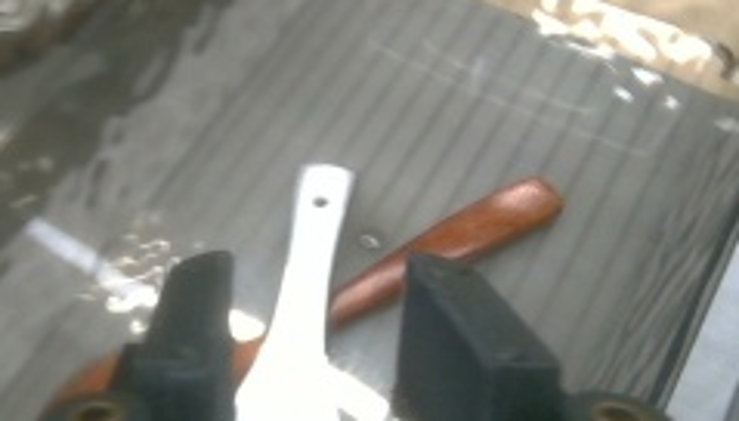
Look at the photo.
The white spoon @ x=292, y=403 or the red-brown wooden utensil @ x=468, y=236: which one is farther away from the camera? red-brown wooden utensil
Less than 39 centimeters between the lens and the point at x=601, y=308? yep
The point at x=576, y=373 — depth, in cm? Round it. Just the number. 20
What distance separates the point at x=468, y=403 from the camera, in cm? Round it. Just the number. 8
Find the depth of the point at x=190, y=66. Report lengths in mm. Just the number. 249
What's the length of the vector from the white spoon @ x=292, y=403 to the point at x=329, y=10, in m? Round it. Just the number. 0.16
